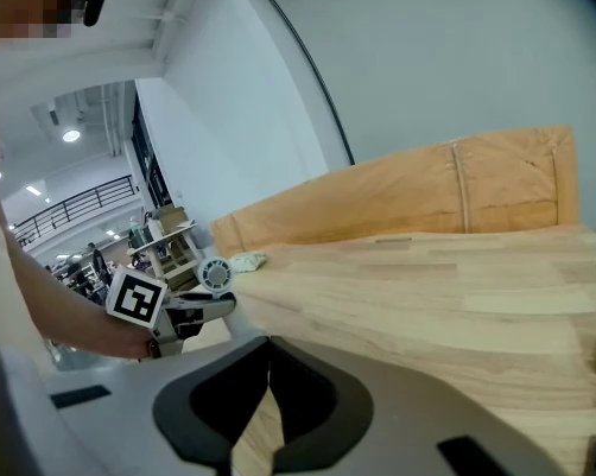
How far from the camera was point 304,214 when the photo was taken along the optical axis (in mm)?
825

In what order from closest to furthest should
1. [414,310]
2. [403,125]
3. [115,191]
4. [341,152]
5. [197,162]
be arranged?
1. [414,310]
2. [403,125]
3. [341,152]
4. [197,162]
5. [115,191]

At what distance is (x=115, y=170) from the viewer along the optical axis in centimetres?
364.9

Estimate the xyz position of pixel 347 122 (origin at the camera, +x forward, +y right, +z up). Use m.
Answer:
(0.800, 0.250, 0.559)

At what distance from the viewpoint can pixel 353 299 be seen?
35.8 centimetres

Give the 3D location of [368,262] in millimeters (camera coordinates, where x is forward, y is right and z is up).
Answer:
(488, 198, -67)

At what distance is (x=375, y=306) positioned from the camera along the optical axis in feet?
1.035

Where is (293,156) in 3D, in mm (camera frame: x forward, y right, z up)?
(793, -13, 377)

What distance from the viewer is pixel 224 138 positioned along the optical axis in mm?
1049

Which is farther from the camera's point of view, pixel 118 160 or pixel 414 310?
pixel 118 160

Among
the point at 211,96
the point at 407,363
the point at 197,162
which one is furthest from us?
the point at 197,162

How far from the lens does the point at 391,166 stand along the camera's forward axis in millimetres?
543

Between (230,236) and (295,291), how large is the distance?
1010mm

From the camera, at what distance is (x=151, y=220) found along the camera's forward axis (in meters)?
1.214

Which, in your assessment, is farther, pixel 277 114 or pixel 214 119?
pixel 214 119

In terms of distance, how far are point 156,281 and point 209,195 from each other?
4.804 ft

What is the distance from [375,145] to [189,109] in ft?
4.870

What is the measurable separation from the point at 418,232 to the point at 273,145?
2.408 ft

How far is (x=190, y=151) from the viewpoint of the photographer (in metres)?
1.399

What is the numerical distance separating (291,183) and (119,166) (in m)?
6.378

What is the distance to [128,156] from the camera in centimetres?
370.9

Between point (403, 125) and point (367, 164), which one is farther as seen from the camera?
point (403, 125)

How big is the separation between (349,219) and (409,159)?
29.5 cm
